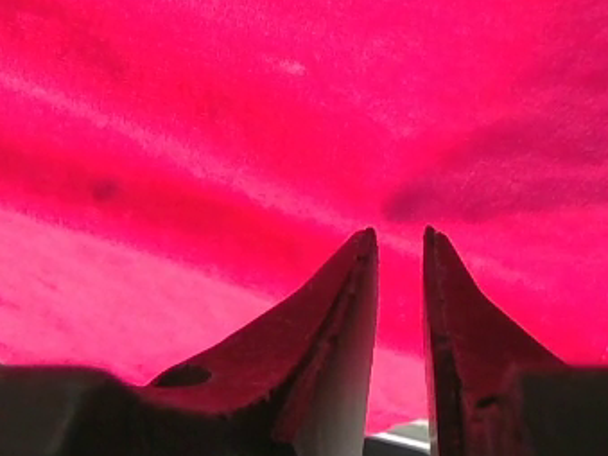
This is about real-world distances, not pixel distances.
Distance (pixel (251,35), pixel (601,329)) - 5.0 in.
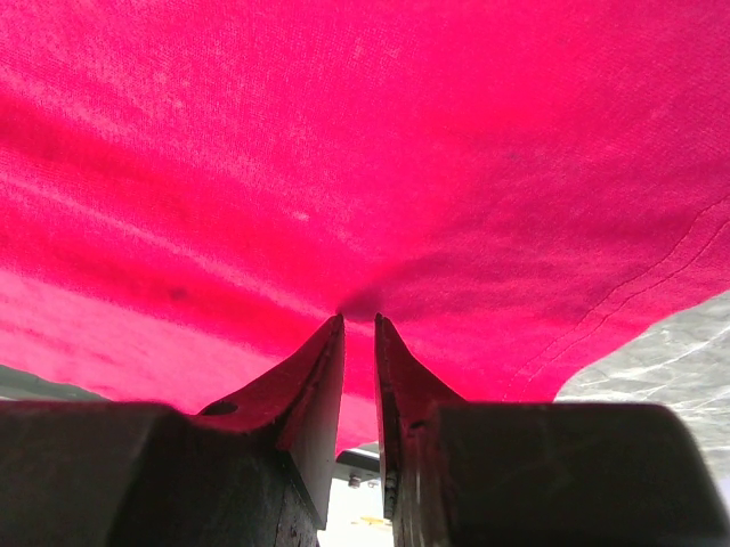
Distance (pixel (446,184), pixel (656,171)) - 1.8 in.
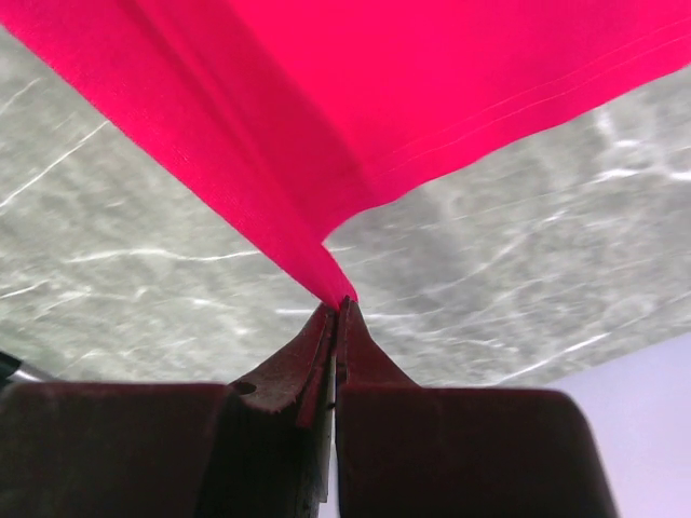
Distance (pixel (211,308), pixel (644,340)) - 11.9 in.
